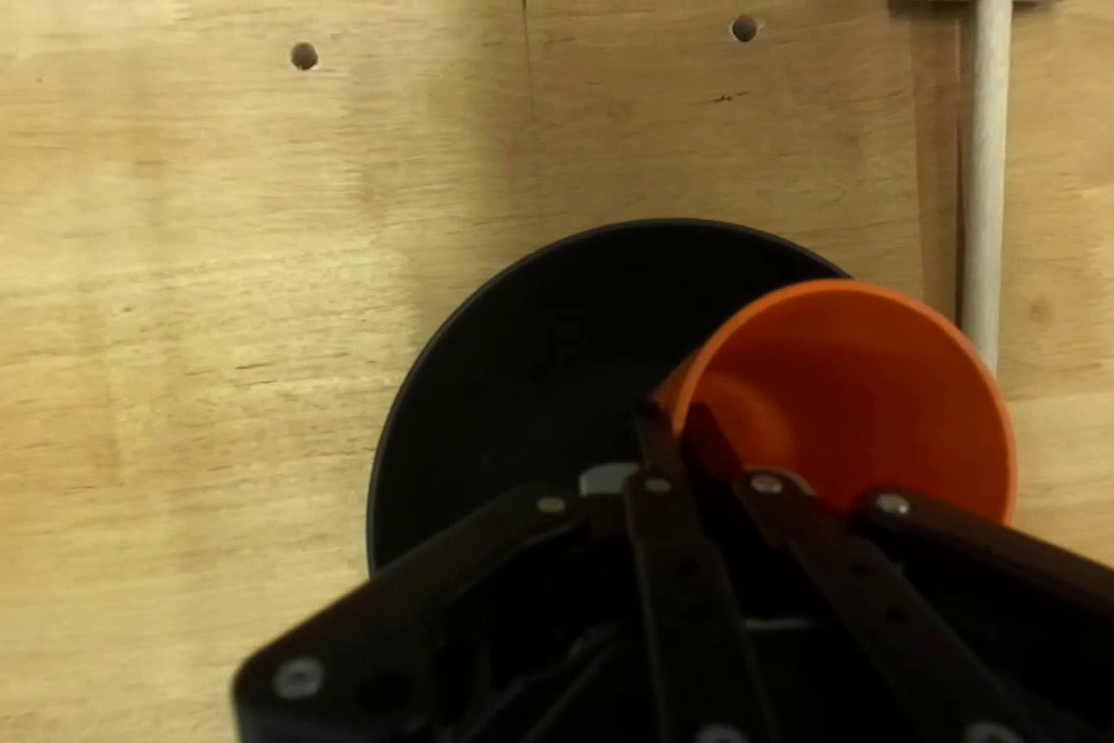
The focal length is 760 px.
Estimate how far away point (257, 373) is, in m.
0.277
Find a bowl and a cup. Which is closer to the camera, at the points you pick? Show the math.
Bowl: pixel (532, 362), depth ≈ 24.7 cm
Cup: pixel (866, 383), depth ≈ 19.5 cm
Depths: 19.5 < 24.7
Answer: cup
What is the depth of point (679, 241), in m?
0.221
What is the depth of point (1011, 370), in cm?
28.5
